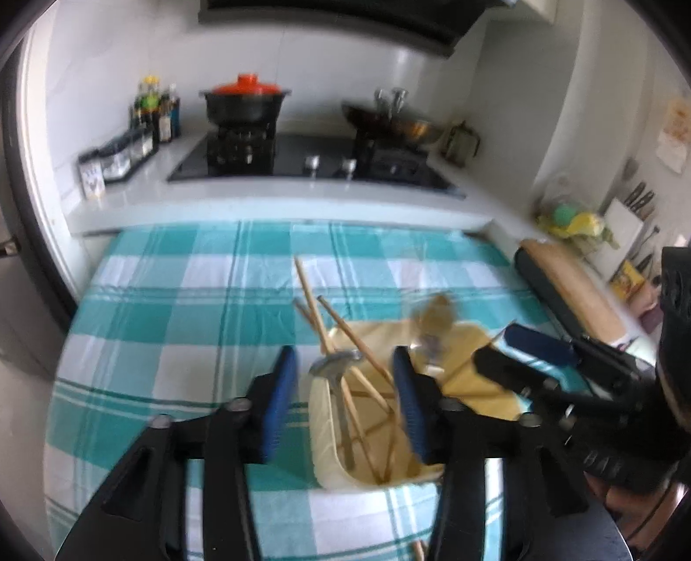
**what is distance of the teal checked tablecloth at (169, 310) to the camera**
Somewhere near 32.1 centimeters.

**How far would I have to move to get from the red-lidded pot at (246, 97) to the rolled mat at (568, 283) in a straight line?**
approx 84.1 centimeters

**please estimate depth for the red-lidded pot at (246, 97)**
Looks like 50.4 centimeters.

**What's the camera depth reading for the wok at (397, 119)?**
Roughly 57.4 centimeters.

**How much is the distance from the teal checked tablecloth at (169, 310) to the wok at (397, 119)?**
Approximately 62.9 centimeters.

